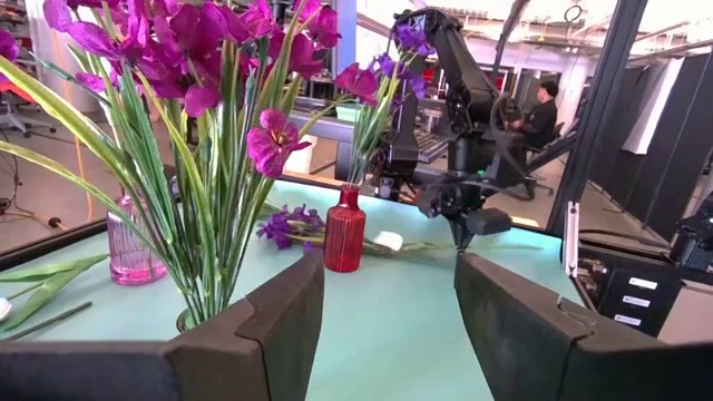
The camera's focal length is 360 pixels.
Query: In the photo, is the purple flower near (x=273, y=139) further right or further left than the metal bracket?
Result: left
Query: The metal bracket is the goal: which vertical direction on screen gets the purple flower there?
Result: down
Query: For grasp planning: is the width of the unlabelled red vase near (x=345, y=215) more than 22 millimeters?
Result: yes
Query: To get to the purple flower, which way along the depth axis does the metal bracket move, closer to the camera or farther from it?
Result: closer
